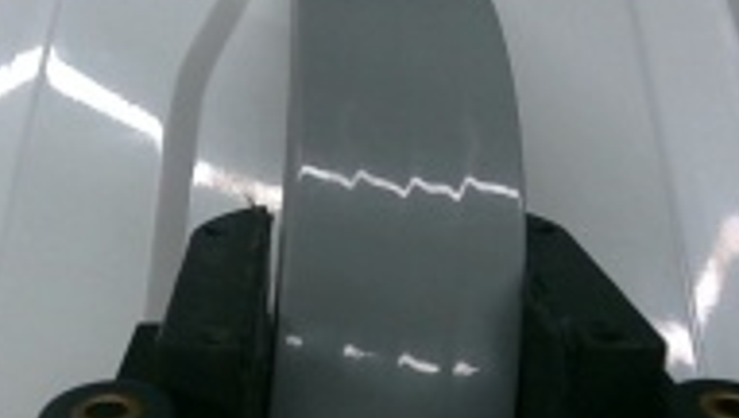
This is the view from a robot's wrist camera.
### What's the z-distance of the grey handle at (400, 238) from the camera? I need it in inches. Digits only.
3.6

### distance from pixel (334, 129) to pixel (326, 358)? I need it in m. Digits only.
0.026

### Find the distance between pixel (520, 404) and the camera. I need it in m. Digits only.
0.088

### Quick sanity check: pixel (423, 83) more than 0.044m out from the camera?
Yes

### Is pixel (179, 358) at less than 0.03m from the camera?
No

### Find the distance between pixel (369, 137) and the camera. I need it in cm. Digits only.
9.6

